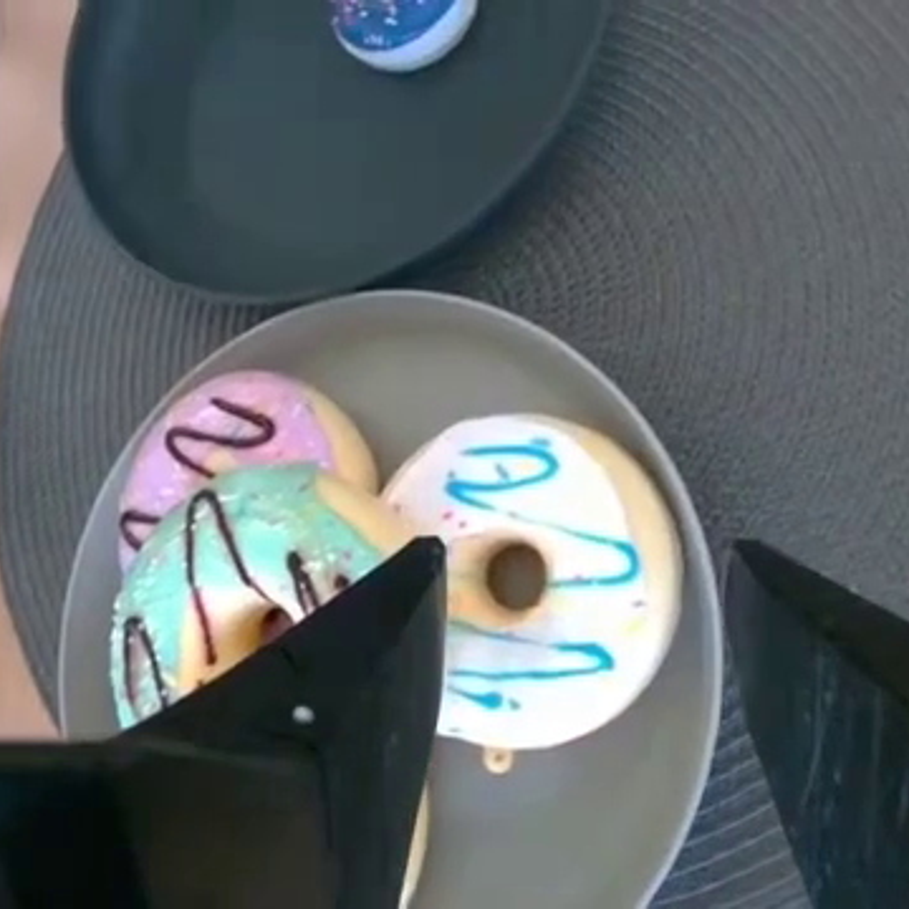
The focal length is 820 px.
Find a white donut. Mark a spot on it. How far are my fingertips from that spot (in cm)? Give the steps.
Where the fingertips would meet: at (596, 595), depth ≈ 10.9 cm
White donut: at (523, 587), depth ≈ 20.2 cm
Forward = object depth - fingertip depth = 20.2 - 10.9 = 9.3 cm
Right of the fingertips ≈ -0.9 cm
Down from the fingertips ≈ 1.4 cm
Distance = √(forward² + right² + down²) = √(9.3² + (-0.9)² + 1.4²) = 9.4 cm
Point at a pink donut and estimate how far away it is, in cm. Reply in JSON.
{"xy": [248, 435], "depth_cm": 22.4}
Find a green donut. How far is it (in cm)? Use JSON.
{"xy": [248, 589], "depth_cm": 18.5}
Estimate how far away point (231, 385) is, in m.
0.234
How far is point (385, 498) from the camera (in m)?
0.212
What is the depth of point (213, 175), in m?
0.286
